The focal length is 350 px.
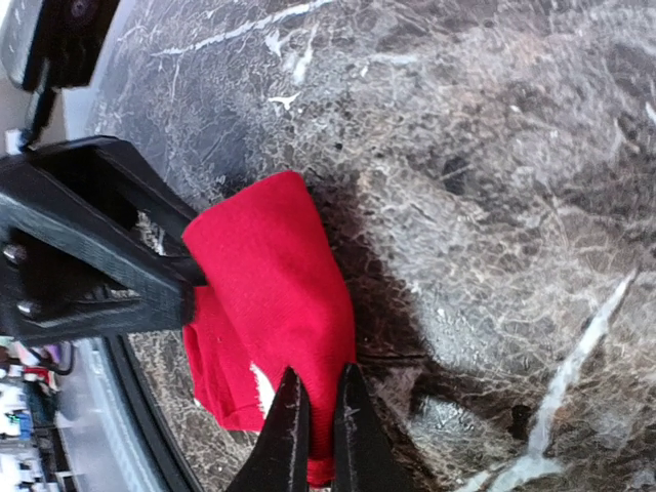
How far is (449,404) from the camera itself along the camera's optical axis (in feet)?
0.25

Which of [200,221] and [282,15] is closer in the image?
[200,221]

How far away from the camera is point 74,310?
0.330 ft

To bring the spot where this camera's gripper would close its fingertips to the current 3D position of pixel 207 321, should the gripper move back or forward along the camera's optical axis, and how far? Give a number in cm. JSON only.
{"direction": "forward", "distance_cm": 3.9}

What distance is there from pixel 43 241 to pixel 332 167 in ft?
0.33

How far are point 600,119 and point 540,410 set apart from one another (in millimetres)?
66

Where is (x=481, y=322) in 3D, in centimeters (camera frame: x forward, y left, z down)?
(7.4, -3.8, 1.7)

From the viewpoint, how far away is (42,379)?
1.496 feet

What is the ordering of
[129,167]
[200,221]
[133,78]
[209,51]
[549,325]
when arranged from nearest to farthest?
[549,325] < [200,221] < [129,167] < [209,51] < [133,78]

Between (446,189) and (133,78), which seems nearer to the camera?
(446,189)

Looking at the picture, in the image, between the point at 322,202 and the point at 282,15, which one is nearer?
the point at 322,202

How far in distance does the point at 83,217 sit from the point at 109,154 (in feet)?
0.15

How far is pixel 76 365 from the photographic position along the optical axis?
33.1 cm

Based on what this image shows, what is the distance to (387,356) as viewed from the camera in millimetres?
89

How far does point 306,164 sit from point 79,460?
0.55 meters

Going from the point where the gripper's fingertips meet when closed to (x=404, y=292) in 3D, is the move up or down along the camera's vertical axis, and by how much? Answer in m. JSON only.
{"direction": "up", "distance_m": 0.018}

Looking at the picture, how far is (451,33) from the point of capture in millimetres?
83

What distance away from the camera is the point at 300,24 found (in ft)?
0.41

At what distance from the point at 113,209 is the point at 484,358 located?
14.2 centimetres

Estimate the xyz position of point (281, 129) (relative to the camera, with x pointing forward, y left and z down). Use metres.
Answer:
(0.126, 0.014, -0.044)

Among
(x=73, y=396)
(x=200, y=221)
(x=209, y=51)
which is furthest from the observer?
(x=73, y=396)

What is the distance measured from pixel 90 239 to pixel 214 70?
0.13 meters

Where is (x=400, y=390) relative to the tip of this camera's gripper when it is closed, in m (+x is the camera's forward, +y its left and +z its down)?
(0.005, -0.020, 0.008)

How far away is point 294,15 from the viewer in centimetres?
13.0

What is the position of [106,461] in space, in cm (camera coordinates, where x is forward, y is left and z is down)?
(25.9, 21.0, 21.3)

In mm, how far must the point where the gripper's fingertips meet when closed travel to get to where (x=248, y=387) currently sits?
44

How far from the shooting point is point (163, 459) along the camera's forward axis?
0.571ft
